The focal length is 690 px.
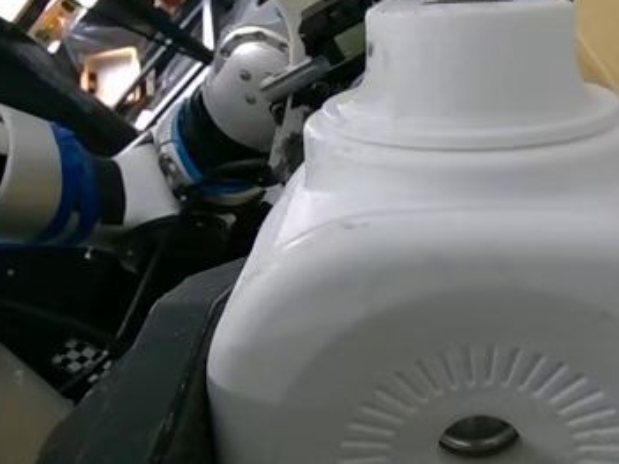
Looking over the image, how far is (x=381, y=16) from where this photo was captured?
69mm

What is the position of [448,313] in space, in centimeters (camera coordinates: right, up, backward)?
(1.3, -0.7, -6.3)

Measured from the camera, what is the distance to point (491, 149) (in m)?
0.063

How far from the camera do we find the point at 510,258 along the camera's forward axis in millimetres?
60

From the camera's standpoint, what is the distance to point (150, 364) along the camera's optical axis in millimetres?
72

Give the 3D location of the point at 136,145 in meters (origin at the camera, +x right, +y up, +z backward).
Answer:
(-0.093, 0.047, -0.389)

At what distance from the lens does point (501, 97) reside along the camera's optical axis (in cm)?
6.3

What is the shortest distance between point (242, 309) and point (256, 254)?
0.011 metres

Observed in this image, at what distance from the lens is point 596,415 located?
0.066m

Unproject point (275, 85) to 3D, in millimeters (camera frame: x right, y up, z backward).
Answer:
(-10, 45, -213)

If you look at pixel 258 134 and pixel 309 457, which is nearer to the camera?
pixel 309 457

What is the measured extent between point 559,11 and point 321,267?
0.033m

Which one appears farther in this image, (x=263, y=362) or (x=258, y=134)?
(x=258, y=134)

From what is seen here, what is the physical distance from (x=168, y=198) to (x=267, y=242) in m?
0.324

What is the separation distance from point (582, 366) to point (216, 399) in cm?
3.6

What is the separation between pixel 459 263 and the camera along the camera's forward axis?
0.200 feet

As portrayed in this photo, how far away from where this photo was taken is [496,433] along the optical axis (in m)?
0.072

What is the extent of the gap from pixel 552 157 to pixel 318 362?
0.096 ft

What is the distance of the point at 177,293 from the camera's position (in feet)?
0.278

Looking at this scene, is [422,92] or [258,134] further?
[258,134]
